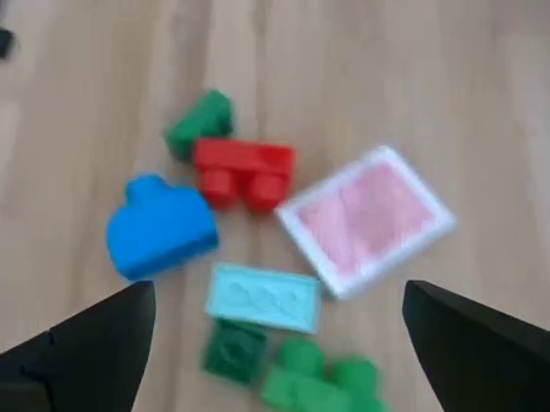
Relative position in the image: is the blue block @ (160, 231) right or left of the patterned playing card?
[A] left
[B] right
[A]

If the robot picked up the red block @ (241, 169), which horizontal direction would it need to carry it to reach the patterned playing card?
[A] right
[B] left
[A]

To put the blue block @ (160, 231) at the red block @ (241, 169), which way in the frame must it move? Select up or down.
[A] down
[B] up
[B]

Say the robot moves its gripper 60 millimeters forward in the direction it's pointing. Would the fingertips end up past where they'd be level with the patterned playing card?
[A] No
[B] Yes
[A]

